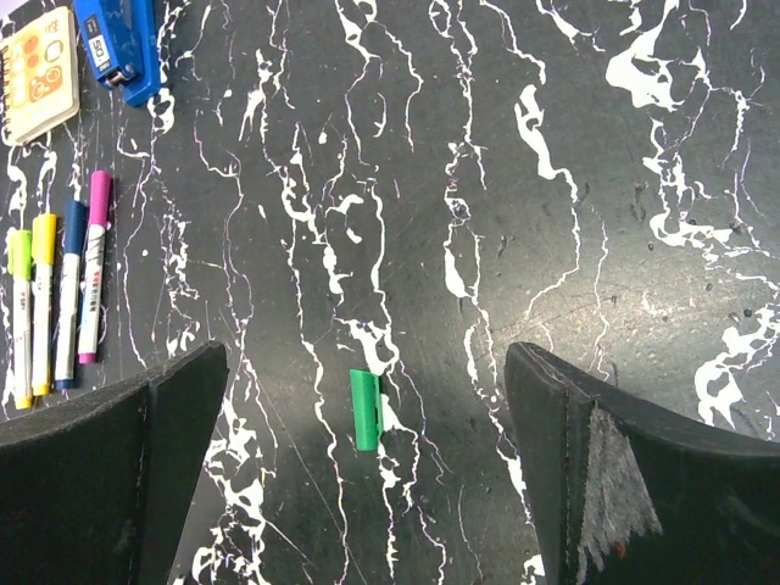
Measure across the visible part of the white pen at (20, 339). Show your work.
Physical size ≈ 14.2 cm
Edges: (19, 230), (21, 408)
Size in pixels = √((21 − 19)² + (408 − 230)²) = 178 px
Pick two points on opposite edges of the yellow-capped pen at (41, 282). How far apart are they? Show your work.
Physical size ≈ 14.1 cm
Edges: (38, 395), (44, 214)
Size in pixels = √((44 − 38)² + (395 − 214)²) = 181 px
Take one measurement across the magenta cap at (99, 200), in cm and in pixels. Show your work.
Physical size ≈ 4.0 cm
Edges: (97, 224), (102, 170)
Size in pixels = √((102 − 97)² + (224 − 170)²) = 54 px
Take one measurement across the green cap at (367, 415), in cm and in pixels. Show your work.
Physical size ≈ 3.9 cm
Edges: (364, 372), (370, 450)
Size in pixels = √((370 − 364)² + (450 − 372)²) = 78 px
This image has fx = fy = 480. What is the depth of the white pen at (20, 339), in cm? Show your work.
Depth = focal length × physical size / size in pixels = 480 × 14.2 / 178 = 38.3 cm
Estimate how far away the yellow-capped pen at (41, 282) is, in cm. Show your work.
Depth = focal length × physical size / size in pixels = 480 × 14.1 / 181 = 37.4 cm
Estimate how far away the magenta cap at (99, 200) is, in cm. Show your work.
Depth = focal length × physical size / size in pixels = 480 × 4.0 / 54 = 35.6 cm
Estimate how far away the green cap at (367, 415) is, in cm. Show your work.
Depth = focal length × physical size / size in pixels = 480 × 3.9 / 78 = 24.0 cm
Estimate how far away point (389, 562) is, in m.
0.24
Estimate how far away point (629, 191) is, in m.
0.22
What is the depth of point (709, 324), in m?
0.20
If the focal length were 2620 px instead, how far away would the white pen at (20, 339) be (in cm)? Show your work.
Depth = focal length × physical size / size in pixels = 2620 × 14.2 / 178 = 209.0 cm
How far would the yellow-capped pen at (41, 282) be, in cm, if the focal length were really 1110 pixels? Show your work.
Depth = focal length × physical size / size in pixels = 1110 × 14.1 / 181 = 86.5 cm
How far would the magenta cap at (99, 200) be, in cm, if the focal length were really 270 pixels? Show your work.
Depth = focal length × physical size / size in pixels = 270 × 4.0 / 54 = 20.0 cm
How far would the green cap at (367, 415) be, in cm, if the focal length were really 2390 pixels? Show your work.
Depth = focal length × physical size / size in pixels = 2390 × 3.9 / 78 = 119.5 cm
